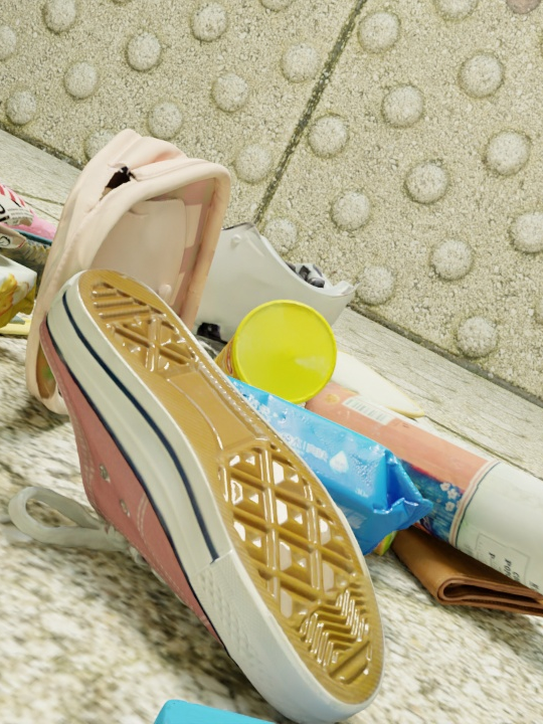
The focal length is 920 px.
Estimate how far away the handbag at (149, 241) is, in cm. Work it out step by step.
Opposite edges: (146, 137), (65, 413)
True size ≈ 19.6 cm
Size in the image = √((146 - 65)² + (413 - 137)²) = 288 px
Depth = focal length · true size / size in the image = 920 · 19.6 / 288 = 62.6 cm
